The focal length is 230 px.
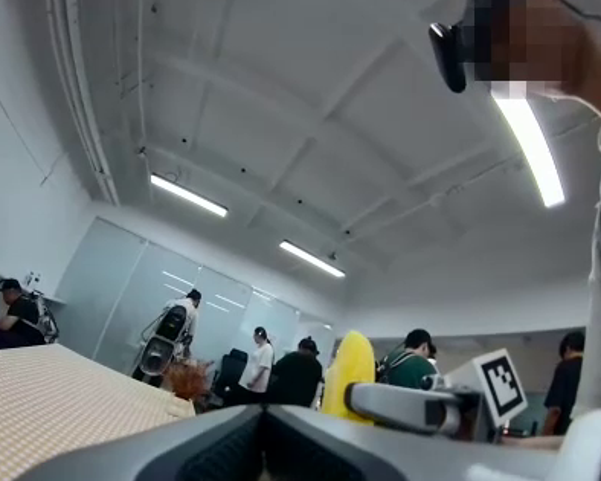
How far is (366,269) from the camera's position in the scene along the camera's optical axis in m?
5.047

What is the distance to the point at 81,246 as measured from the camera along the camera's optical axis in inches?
108.83

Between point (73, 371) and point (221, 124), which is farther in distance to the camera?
point (221, 124)

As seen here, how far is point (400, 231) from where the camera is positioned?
393.3 centimetres

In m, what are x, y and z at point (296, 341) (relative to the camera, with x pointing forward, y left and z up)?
(4.172, 0.031, -1.935)

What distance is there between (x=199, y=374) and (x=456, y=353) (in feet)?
12.948

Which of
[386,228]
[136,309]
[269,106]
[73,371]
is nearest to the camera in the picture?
[73,371]

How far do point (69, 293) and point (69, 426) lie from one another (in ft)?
12.153

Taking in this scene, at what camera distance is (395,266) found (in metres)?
4.464

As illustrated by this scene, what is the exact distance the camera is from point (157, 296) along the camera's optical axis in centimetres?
313.3

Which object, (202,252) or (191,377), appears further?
(202,252)

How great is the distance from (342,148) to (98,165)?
3260 mm

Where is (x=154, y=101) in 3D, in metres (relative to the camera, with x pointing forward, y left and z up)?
(2.695, 1.912, 2.060)

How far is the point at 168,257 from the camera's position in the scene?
136.62 inches

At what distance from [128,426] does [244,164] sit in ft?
11.720

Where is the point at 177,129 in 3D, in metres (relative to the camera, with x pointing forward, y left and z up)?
(3.085, 1.749, 1.754)

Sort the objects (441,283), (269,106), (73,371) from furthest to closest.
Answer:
1. (441,283)
2. (269,106)
3. (73,371)

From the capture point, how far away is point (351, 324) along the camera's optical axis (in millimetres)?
4587

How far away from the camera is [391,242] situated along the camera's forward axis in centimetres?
423.0

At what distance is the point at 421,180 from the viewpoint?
9.577 feet

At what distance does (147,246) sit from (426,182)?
432.9 cm

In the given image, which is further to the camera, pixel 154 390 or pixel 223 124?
pixel 223 124

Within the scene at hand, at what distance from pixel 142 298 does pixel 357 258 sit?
386.8 centimetres
